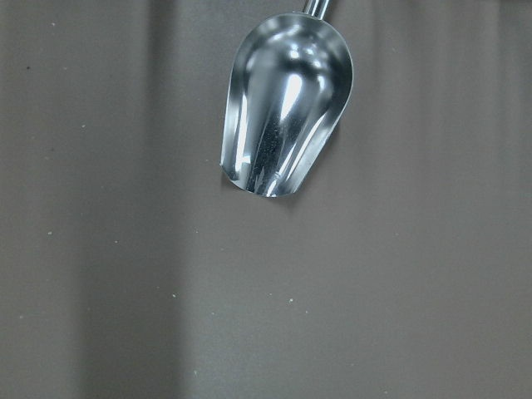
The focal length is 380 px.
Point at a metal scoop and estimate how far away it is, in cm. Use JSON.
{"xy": [291, 83], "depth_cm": 32.3}
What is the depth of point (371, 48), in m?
0.35
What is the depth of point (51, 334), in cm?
32.8
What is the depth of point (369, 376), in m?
0.35
